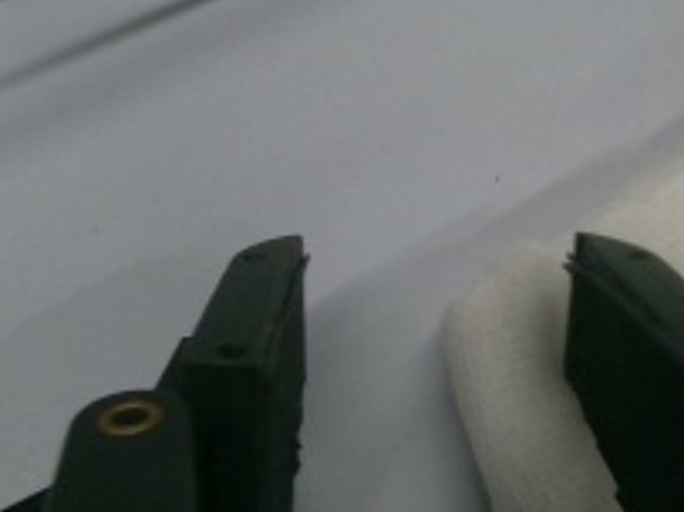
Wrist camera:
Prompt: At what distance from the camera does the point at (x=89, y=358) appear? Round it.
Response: around 12 cm

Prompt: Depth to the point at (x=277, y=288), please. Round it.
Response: around 9 cm

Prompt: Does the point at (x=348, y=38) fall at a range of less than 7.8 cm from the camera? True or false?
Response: false

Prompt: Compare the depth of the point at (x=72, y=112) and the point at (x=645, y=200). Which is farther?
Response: the point at (x=72, y=112)

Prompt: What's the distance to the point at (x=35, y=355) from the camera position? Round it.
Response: around 12 cm

